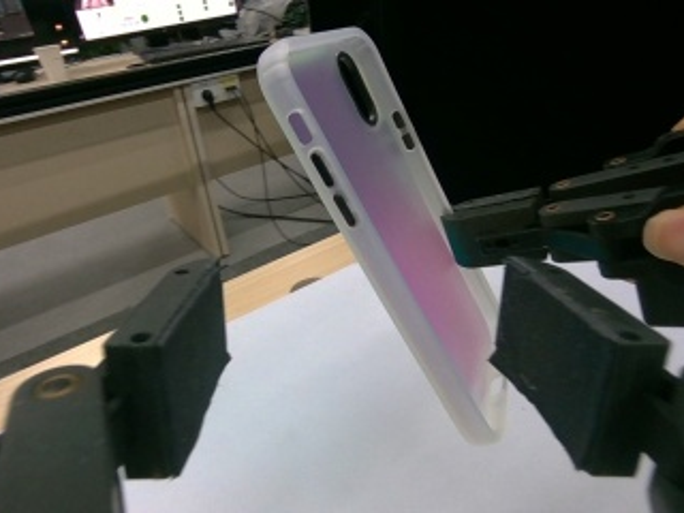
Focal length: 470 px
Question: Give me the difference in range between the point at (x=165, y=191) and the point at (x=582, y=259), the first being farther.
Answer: I'd say 4.9 feet.

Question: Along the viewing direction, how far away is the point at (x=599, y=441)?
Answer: Somewhere near 0.2 feet.

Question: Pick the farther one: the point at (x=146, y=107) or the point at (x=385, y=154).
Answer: The point at (x=146, y=107) sits farther back.

